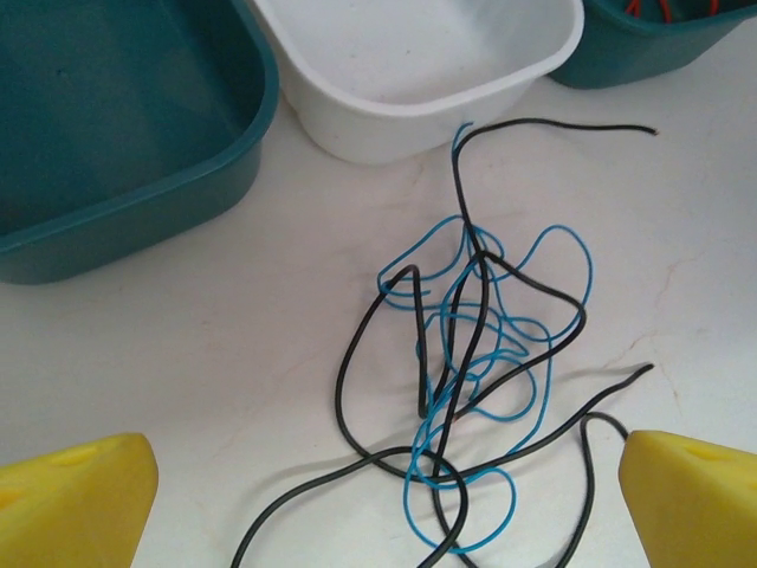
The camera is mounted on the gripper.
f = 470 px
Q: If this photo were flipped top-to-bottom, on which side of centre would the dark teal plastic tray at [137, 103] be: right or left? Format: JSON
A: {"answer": "left"}
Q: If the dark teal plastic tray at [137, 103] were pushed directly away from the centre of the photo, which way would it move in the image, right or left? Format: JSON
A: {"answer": "left"}
